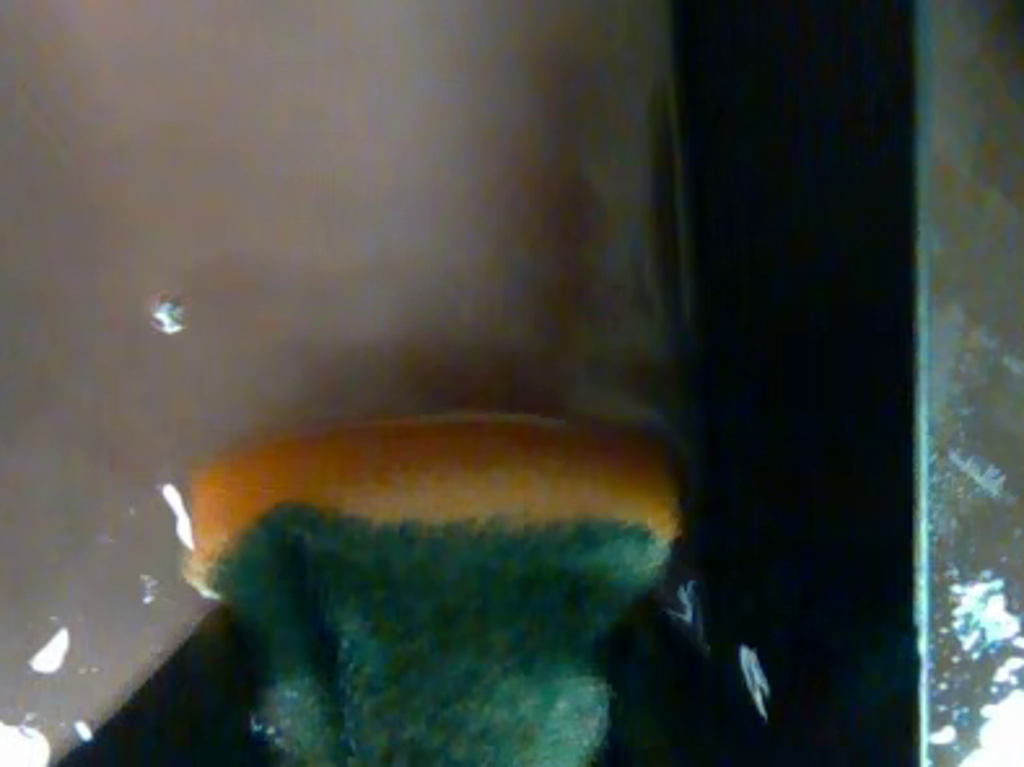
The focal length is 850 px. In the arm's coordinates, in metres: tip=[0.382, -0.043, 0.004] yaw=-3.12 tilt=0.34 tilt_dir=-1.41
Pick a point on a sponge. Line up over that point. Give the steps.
Sponge: at (431, 550)
Spot straight below the gripper: (436, 600)
Error right in the image ≈ 0.000 m
Error up in the image ≈ 0.012 m
Image right, in the arm's axes = (cos(yaw), sin(yaw)) = (cos(-3.12), sin(-3.12)) = (-1.000, -0.022)
Image up, in the arm's axes = (-sin(yaw), cos(yaw)) = (0.022, -1.000)
Move = error right · image right + error up · image up = 0.000 · (-1.000, -0.022) + 0.012 · (0.022, -1.000) = (0.000, -0.012) m
New position = tip + move = (0.382, -0.043) + (0.000, -0.012) = (0.382, -0.055) m
Distance to move = √(0.000² + (-0.012)²) = 0.012 m
Already lined up (within 0.02 m)? 0.012 < 0.02, so yes
